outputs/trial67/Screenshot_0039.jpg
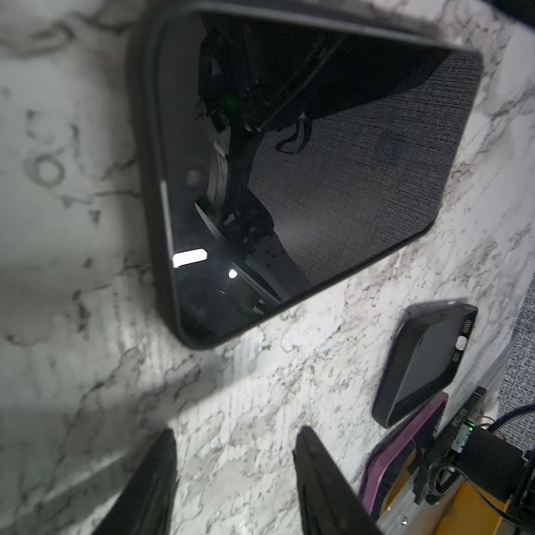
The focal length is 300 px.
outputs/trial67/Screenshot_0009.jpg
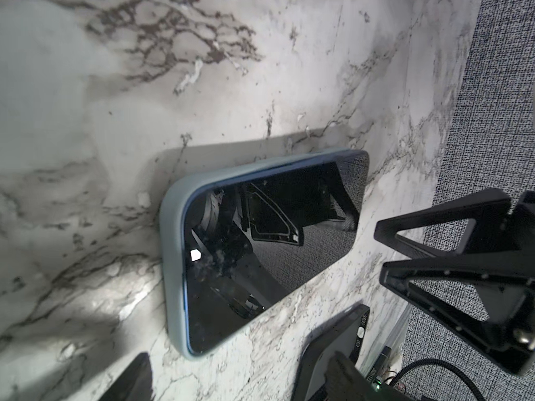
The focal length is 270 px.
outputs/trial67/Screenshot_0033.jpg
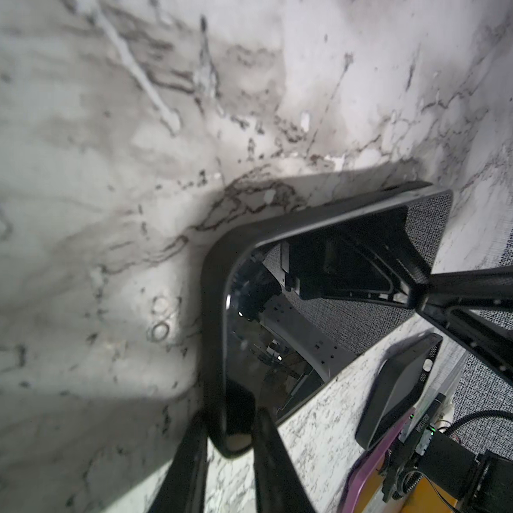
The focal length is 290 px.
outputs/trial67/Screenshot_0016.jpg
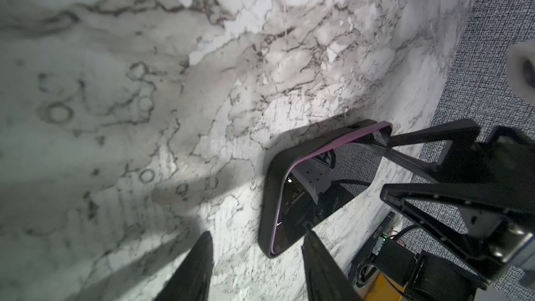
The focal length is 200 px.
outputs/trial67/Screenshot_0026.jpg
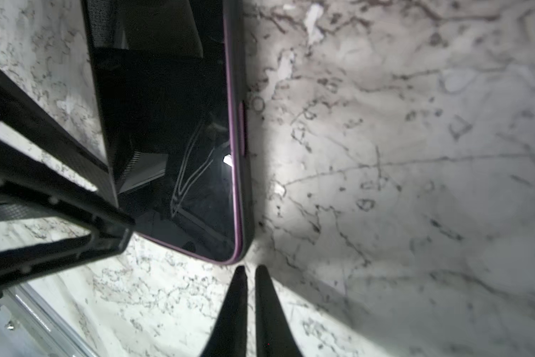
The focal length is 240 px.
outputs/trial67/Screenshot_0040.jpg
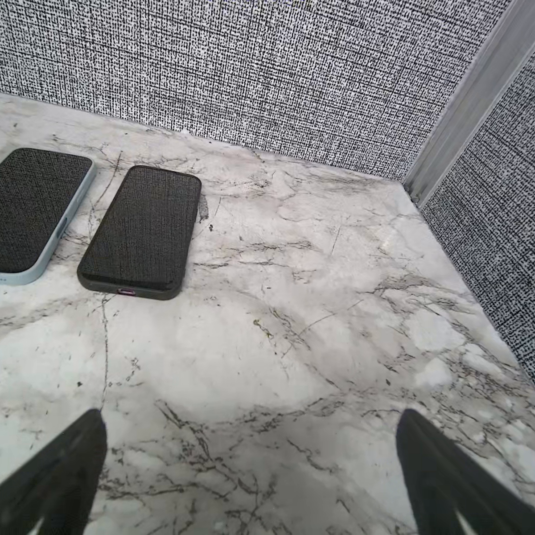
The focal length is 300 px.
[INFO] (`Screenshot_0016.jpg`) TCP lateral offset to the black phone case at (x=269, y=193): Right 0.9 cm.
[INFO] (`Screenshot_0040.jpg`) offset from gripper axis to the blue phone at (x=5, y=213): Left 19.0 cm, up 1.1 cm.
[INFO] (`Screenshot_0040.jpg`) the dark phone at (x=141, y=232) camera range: 25.4 cm.
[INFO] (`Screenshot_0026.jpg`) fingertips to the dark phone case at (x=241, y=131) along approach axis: 1.8 cm.
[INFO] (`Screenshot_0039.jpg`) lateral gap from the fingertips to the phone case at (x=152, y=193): Left 1.7 cm.
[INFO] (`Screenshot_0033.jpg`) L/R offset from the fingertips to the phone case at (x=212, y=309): Left 0.3 cm.
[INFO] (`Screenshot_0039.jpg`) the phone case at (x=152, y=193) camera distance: 6.9 cm.
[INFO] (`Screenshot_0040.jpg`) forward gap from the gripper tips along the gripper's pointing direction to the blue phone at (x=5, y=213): 16.4 cm.
